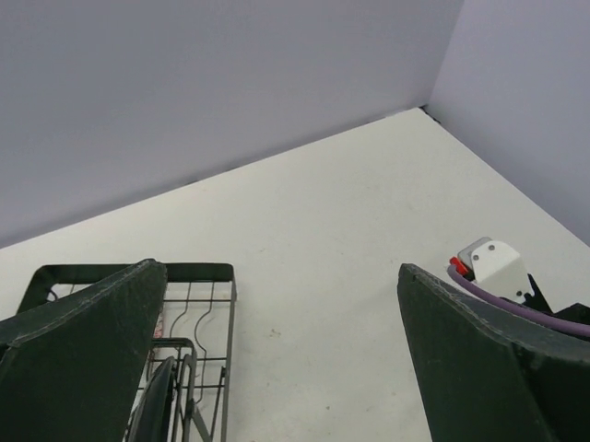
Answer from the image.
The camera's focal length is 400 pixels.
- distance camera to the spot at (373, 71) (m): 0.83
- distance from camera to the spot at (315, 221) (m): 0.73
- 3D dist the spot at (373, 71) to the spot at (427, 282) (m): 0.79
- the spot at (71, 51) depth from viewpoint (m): 0.51
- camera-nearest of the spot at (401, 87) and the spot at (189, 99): spot at (189, 99)
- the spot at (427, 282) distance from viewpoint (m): 0.12
